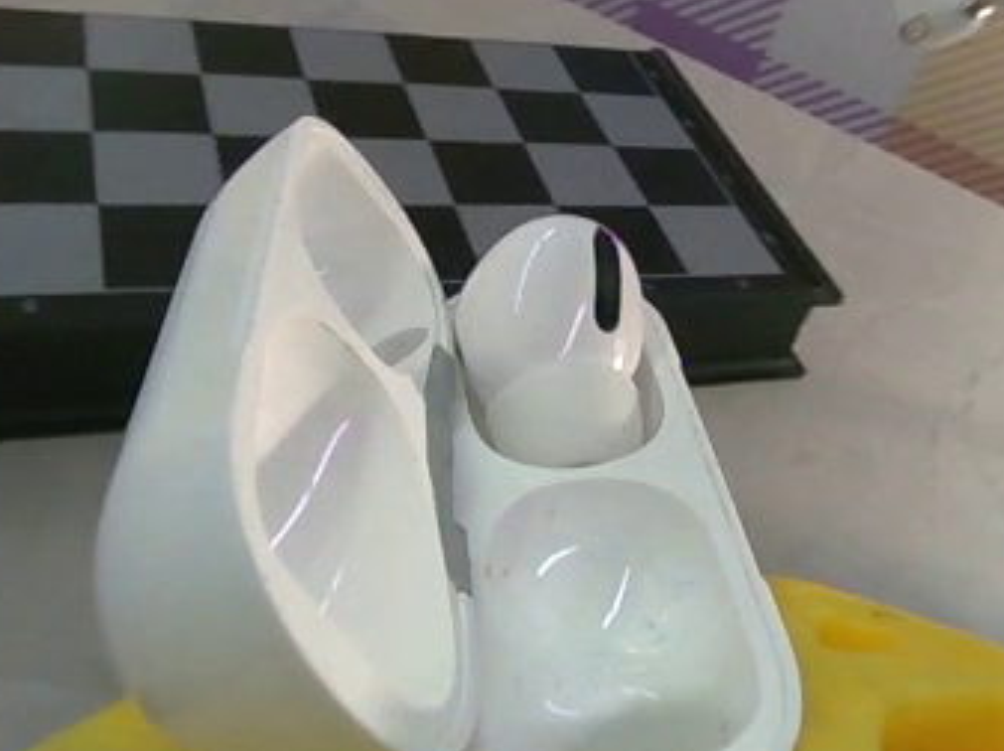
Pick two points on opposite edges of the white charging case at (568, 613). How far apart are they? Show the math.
Actual size ≈ 4.0 cm
Edge pixels: (148, 379), (796, 740)
Size in the image = √((796 − 148)² + (740 − 379)²) = 742 px
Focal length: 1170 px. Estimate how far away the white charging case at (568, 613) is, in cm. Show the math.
Distance = focal length × actual size ÷ size in the image = 1170 × 4.0 ÷ 742 = 6.3 cm
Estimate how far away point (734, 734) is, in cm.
6.4
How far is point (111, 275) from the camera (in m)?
0.346
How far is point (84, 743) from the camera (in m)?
0.066
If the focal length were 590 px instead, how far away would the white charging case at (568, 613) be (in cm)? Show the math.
Distance = focal length × actual size ÷ size in the image = 590 × 4.0 ÷ 742 = 3.2 cm
